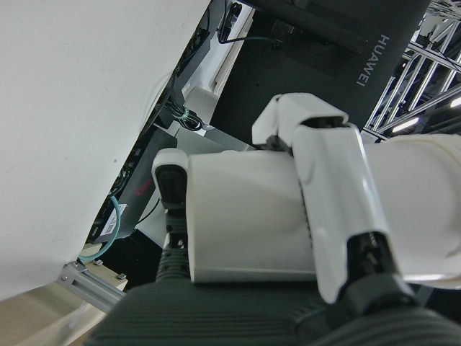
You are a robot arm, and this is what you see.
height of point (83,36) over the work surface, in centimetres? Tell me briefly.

Its height is 0.0 centimeters.

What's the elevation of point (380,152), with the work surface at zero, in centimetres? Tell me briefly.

Its height is 25.6 centimeters.

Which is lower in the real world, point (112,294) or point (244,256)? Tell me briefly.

It's point (112,294).

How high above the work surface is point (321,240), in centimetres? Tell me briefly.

Its height is 24.6 centimeters.

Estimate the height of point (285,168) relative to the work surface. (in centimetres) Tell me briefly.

Its height is 23.0 centimeters.

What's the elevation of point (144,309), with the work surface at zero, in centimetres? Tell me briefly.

Its height is 21.4 centimeters.

